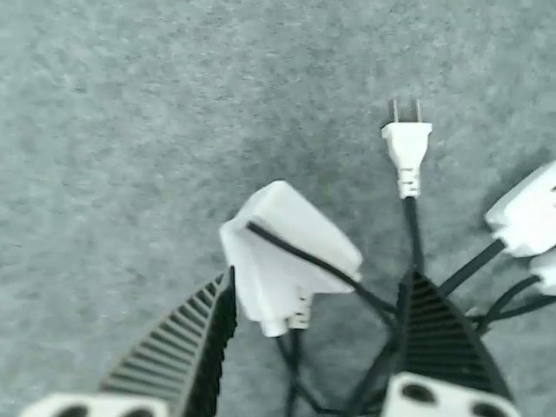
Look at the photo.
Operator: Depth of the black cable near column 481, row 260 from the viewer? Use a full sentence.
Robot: The z-distance from the camera to the black cable near column 481, row 260 is 20 centimeters.
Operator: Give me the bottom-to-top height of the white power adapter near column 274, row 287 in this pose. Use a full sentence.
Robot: The white power adapter near column 274, row 287 stands 4 centimeters high.
